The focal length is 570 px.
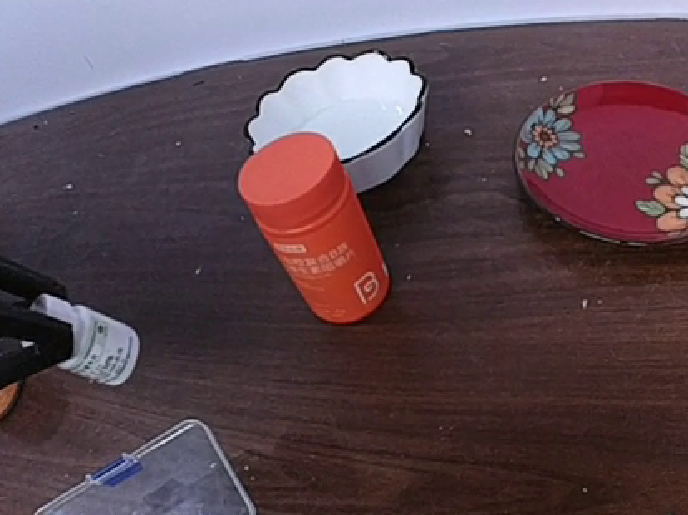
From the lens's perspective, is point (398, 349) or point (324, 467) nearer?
point (324, 467)

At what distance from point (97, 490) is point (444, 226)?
10.48 inches

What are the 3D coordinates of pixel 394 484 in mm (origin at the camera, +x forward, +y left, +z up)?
(266, -24, -113)

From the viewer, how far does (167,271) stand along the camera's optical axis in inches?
16.43

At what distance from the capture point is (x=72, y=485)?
323 millimetres

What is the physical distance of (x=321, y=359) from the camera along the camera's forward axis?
1.071 ft

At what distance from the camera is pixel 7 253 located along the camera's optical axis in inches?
20.44

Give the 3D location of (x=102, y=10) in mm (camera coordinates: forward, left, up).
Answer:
(613, 306, 301)

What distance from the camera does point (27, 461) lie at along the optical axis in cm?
34.7

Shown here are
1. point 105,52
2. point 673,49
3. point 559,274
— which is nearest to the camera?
point 559,274

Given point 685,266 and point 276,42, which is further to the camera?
point 276,42

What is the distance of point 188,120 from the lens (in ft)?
1.812

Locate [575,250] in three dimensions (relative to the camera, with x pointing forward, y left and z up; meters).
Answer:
(0.317, -0.138, 0.005)

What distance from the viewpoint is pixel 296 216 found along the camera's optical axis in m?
0.265

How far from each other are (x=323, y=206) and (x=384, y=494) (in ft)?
0.475

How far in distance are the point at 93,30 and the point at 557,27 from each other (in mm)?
551

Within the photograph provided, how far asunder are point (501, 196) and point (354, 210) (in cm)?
12.3

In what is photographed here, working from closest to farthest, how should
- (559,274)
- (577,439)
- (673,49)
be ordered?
(577,439)
(559,274)
(673,49)

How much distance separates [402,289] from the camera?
33.9 cm

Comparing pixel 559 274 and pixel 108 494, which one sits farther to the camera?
pixel 559 274

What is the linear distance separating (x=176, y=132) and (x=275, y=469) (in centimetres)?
37.3

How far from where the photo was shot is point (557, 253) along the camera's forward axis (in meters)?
0.320

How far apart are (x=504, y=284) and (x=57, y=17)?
0.653m
